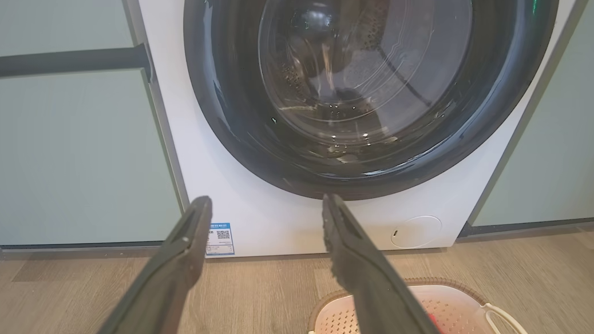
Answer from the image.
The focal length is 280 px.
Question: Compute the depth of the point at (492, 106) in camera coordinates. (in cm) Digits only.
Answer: 43.7

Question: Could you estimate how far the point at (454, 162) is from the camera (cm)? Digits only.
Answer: 48.8

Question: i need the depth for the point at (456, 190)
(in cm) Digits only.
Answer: 59.0

